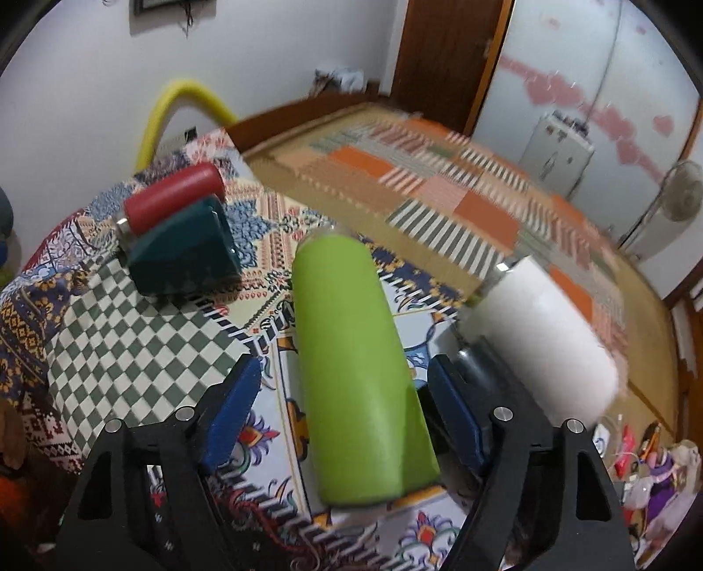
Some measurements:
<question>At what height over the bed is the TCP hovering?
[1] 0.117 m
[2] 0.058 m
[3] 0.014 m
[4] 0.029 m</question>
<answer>2</answer>
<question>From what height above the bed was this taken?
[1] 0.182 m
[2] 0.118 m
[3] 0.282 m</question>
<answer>1</answer>
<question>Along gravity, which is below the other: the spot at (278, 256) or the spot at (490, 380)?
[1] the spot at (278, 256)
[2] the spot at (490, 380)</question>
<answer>1</answer>
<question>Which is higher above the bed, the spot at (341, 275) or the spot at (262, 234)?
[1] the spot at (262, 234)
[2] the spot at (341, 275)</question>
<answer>2</answer>
